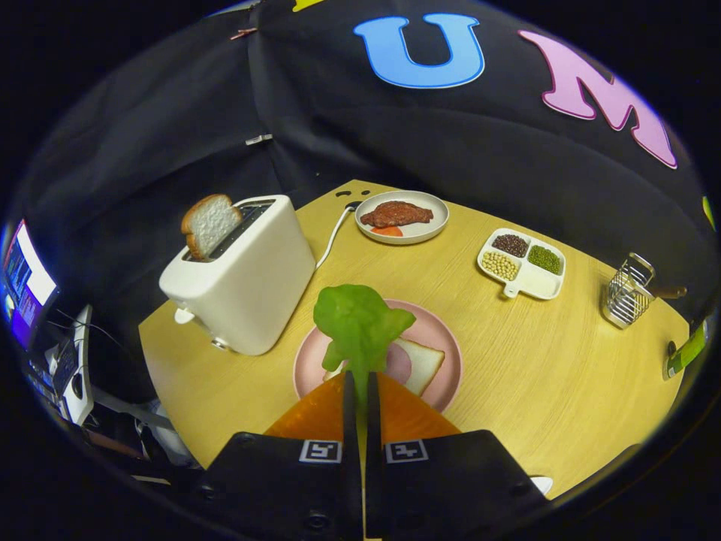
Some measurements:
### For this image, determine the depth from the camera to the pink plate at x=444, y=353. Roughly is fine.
25 centimetres

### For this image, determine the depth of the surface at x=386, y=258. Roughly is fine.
44 centimetres

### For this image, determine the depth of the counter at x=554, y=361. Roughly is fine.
23 centimetres

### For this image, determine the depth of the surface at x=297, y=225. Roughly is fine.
36 centimetres

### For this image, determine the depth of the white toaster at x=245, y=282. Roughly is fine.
26 centimetres

